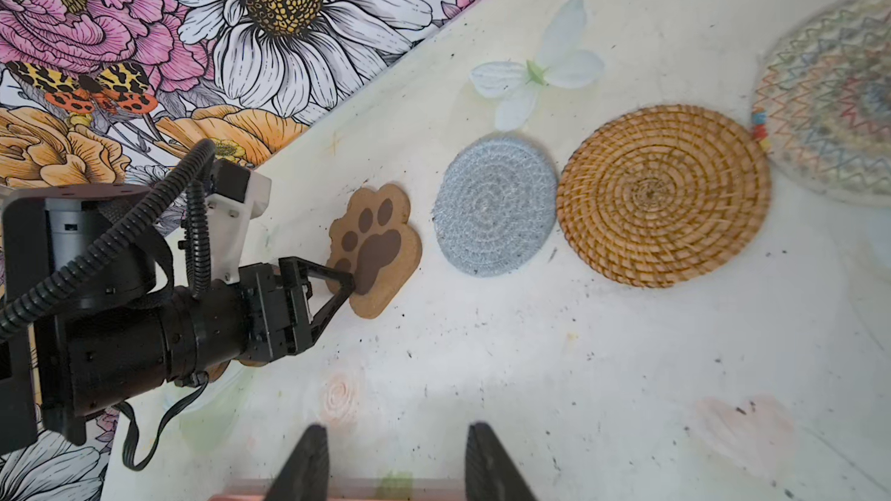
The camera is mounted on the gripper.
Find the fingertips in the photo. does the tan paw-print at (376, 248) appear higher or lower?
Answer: Higher
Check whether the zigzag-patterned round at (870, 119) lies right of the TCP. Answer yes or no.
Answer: Yes
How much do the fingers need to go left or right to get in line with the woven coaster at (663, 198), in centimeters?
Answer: 15.9 right
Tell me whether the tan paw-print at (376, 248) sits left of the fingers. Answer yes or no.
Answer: Yes
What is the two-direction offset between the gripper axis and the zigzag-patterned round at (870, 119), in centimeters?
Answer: 22.5 right / 3.9 up
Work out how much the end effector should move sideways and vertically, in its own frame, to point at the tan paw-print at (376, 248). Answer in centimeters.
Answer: 1.3 left / 11.2 down
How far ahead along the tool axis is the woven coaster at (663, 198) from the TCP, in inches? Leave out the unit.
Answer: 6.0
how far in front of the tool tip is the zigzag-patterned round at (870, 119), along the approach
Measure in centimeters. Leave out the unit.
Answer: 12.5
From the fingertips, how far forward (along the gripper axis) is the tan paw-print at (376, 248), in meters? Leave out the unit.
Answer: 0.265
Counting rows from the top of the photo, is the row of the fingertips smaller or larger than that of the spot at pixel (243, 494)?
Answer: Smaller
